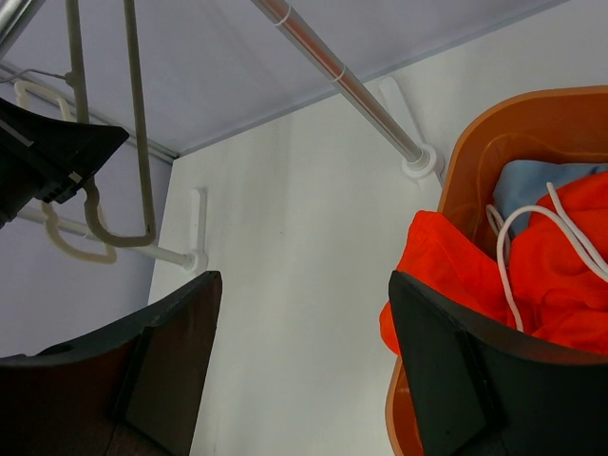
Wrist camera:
[request] Is it the case that the point at (239, 16) is closer to the camera than the point at (581, 199)? Reply YES or NO.
[reply] NO
[request] From this vantage point, how far off is the point at (194, 62)? Answer in centimeters.
[reply] ~71.5 centimeters
[request] Straight-line distance, the point at (239, 16) to the point at (427, 238)? Answer in centimeters.
[reply] ~49.5 centimeters
[request] Depth check: is the point at (457, 43) in front of the point at (427, 238) from the camera's point of view? Reply YES or NO.
[reply] NO
[request] I wonder if the point at (194, 412) is further away from the camera than the point at (321, 94). Reply YES or NO.
[reply] NO
[request] For the log: distance between the point at (457, 43) and the point at (194, 62)? Answer in centimeters.
[reply] ~48.1 centimeters
